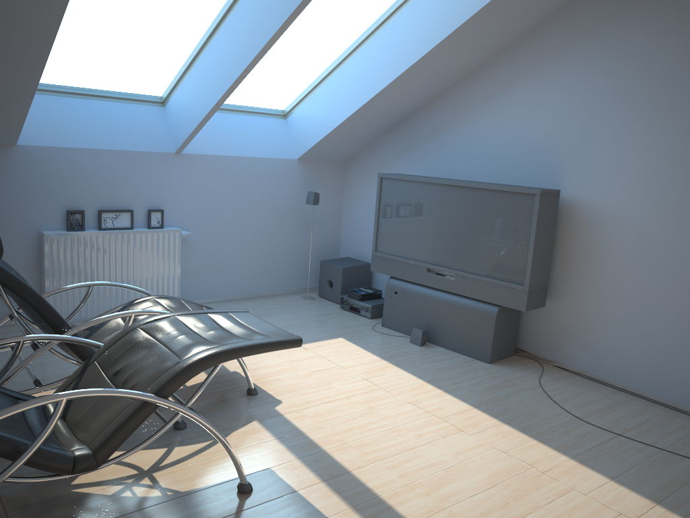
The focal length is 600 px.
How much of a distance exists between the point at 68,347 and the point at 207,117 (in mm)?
2542

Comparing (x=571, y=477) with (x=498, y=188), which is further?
(x=498, y=188)

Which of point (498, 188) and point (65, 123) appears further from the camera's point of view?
point (65, 123)

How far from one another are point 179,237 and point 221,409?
7.86ft

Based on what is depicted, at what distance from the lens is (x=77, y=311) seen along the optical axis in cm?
392

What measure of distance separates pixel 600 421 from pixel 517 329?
1276 mm

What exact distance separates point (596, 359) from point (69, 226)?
176 inches

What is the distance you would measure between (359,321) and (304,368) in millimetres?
1434

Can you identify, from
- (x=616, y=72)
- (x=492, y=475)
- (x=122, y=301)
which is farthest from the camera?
(x=122, y=301)

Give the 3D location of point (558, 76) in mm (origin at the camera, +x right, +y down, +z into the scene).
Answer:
(1705, -1452, 4762)

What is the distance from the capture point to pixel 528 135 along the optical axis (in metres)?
5.01

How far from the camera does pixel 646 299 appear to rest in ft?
14.2

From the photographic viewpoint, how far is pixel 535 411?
4026 mm

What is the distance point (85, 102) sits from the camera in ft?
17.4

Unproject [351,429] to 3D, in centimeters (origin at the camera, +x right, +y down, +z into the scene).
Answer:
(4, 102, 358)

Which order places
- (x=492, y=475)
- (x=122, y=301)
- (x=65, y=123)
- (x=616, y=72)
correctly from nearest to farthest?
(x=492, y=475) < (x=616, y=72) < (x=65, y=123) < (x=122, y=301)

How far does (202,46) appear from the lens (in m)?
5.02

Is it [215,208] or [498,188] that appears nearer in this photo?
[498,188]

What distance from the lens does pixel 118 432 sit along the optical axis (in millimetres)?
2462

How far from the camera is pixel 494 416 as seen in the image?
3898mm

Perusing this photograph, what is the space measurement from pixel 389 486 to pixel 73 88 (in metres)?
4.34

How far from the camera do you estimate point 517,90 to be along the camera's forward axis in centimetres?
507

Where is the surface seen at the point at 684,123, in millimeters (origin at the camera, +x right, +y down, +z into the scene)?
(2308, -922, 4057)
